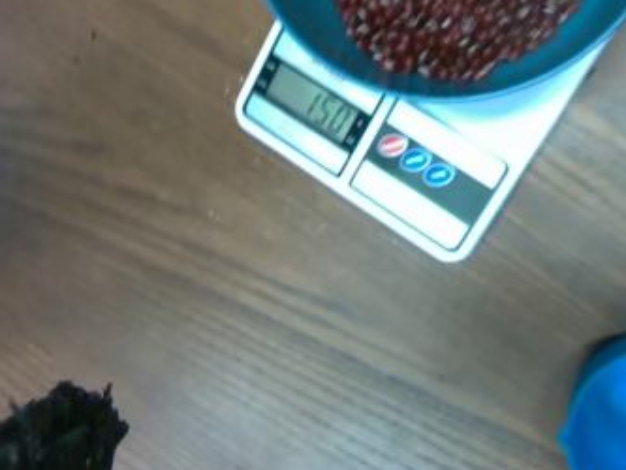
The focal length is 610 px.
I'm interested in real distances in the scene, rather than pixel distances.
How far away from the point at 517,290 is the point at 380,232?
8.1 cm

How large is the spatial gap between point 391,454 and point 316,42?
0.23m

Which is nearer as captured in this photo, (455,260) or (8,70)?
(455,260)

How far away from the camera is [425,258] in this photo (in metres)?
0.33

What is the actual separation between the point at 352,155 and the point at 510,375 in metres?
0.14

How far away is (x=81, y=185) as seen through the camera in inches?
15.92

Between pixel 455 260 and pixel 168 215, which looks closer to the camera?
pixel 455 260

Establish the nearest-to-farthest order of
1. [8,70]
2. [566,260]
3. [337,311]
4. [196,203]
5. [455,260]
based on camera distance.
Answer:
[566,260], [455,260], [337,311], [196,203], [8,70]

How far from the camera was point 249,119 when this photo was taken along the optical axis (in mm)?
346

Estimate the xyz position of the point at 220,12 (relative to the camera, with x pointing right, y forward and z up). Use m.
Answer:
(-0.052, 0.362, 0.131)

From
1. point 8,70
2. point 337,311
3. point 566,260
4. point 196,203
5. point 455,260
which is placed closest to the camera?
point 566,260

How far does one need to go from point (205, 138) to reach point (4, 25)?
159mm

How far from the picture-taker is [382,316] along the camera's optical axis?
34.3 centimetres

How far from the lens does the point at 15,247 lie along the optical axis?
425 millimetres

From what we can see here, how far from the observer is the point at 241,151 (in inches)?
14.36

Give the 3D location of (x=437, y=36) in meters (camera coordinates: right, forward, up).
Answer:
(0.055, 0.262, 0.088)

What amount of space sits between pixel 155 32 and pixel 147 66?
0.068 ft

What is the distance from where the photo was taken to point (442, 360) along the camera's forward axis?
13.10 inches

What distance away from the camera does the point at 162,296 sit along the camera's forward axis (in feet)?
1.28

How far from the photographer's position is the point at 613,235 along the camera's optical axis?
29.5 cm

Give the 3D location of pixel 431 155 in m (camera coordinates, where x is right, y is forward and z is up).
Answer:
(0.061, 0.306, 0.041)

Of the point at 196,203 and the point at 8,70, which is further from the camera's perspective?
the point at 8,70

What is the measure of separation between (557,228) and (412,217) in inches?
3.01
